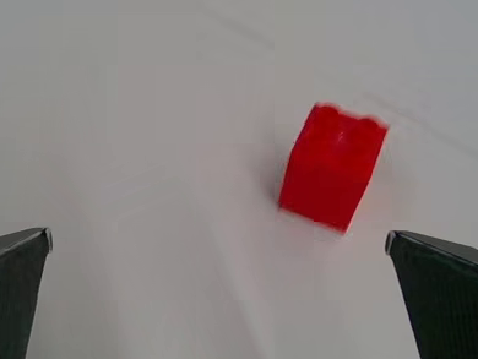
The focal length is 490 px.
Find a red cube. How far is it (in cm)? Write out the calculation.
Pixel: (333, 167)
Opposite edges: (308, 218), (352, 114)
Span in pixels = sqrt((352 - 308)^2 + (218 - 114)^2) = 113 px
Actual span ≈ 4.6 cm
Depth = focal length * actual span / span in pixels = 490 * 4.6 / 113 = 19.9 cm
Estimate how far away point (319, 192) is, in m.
0.20
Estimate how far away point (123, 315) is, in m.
0.18
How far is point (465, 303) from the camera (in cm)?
7.3
